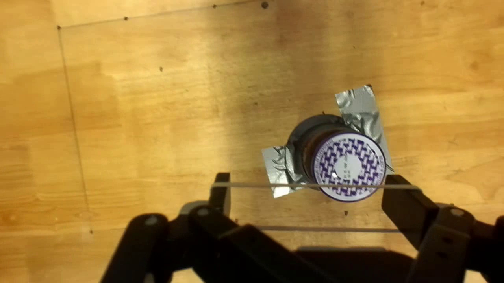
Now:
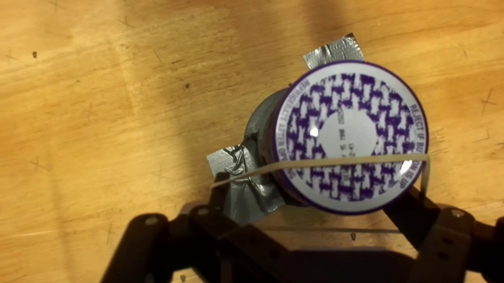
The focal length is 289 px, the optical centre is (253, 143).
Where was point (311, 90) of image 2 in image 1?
[333, 144]
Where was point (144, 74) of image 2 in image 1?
[229, 91]
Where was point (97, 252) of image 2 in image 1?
[186, 197]
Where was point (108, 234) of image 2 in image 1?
[194, 188]
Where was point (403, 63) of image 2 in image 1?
[401, 109]
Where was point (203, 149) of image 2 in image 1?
[260, 145]
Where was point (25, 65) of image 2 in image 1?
[154, 74]
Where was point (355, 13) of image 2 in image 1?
[375, 70]
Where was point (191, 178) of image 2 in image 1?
[250, 162]
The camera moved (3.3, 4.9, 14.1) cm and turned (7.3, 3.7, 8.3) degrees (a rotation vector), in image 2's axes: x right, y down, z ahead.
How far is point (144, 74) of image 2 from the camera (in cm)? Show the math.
Match in image 1: (229, 91)
Lens distortion: small
Without the rotation = (229, 91) rotated by (-7.3, -3.7, -8.3) degrees = (206, 133)
Disparity in x = 206 − 144 = 62 px
Pixels from centre = 206 − 253 = -47 px
Depth = (focal length × move right − pixels from centre × move ahead) ÷ disparity = (289 × 3.3 − (-47) × 14.1) ÷ 62 = (953.7 − (-662.7)) ÷ 62 = 1616.4 ÷ 62 = 26.1 cm
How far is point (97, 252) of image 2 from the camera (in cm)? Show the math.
Match in image 1: (186, 197)
Lens distortion: small
Without the rotation = (186, 197) rotated by (-7.3, -3.7, -8.3) degrees = (175, 249)
Disparity in x = 175 − 97 = 78 px
Pixels from centre = 175 − 253 = -78 px
Depth = (focal length × move right − pixels from centre × move ahead) ÷ disparity = (289 × 3.3 − (-78) × 14.1) ÷ 78 = (953.7 − (-1099.8)) ÷ 78 = 2053.5 ÷ 78 = 26.3 cm
